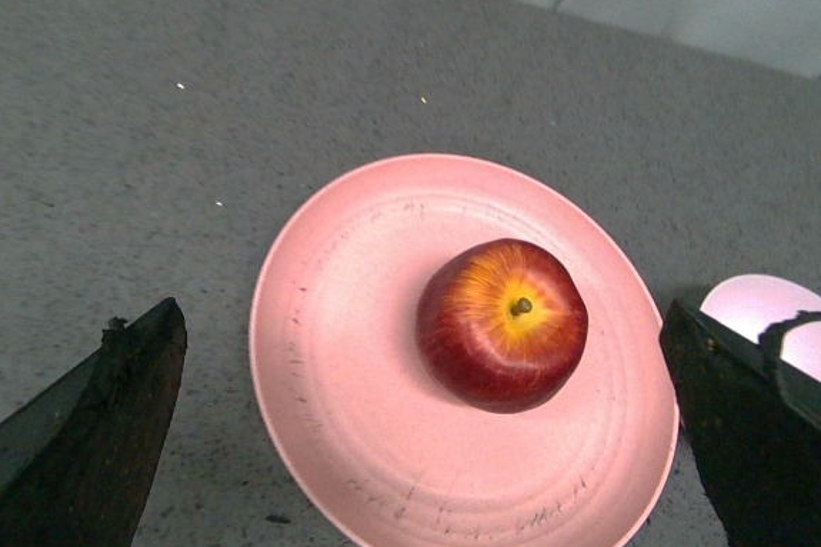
Which way must you shift to be aligned with the plate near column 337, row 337: left or right?
=> Left.
The gripper must shift which way to line up with the apple, left or right?
=> Right.
The bowl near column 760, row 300 is on the left or the right of the end effector?
=> Right.
How far forward must the end effector still travel before its fingertips draw level with the bowl?
=> 7.3 in.
Suppose you drive the end effector forward by 2 in. Would you still come up short of the apple? (Y/N)
=> Y.
Robot self-check: advance 10 in in gripper direction; still short of the plate? (Y/N)
=> N.
